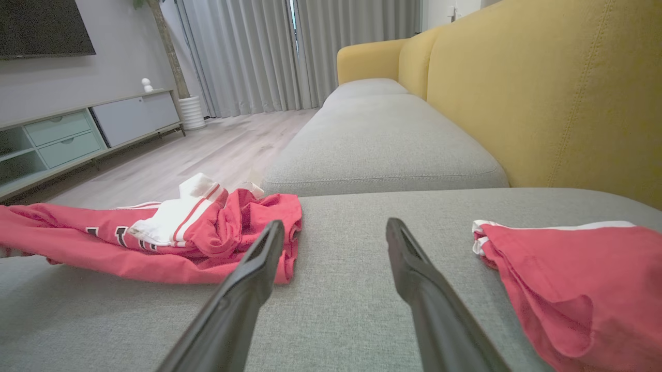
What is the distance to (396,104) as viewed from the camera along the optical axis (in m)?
1.067

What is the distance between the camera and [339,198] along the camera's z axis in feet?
1.270

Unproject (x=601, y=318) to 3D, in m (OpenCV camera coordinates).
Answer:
(0.133, 0.055, 0.118)

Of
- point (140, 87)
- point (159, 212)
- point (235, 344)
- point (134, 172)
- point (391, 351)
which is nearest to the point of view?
point (235, 344)

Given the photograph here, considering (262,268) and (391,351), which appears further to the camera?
(391,351)

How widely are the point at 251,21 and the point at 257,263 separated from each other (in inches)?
154.56

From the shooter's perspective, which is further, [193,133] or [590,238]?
[193,133]

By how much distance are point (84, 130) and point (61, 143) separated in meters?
0.187

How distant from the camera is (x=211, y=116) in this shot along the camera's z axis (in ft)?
12.168

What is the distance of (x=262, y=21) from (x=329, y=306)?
382.4 centimetres

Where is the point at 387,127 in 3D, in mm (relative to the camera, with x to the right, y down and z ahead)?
(160, -227, 728)

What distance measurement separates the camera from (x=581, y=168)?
42.5cm

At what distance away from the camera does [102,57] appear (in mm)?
2204

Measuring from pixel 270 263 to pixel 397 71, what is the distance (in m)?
2.720

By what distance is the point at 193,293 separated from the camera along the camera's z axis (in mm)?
228

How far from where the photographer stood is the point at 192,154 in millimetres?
2092

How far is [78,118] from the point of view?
5.653ft

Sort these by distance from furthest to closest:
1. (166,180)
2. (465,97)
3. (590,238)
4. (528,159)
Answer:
(166,180), (465,97), (528,159), (590,238)

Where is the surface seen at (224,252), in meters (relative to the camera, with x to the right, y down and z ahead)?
(-0.099, 0.043, 0.238)

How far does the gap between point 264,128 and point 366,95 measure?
1.500 meters

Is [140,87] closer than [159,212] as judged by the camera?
No

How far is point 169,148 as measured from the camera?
7.793 ft

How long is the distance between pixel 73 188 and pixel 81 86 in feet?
3.195
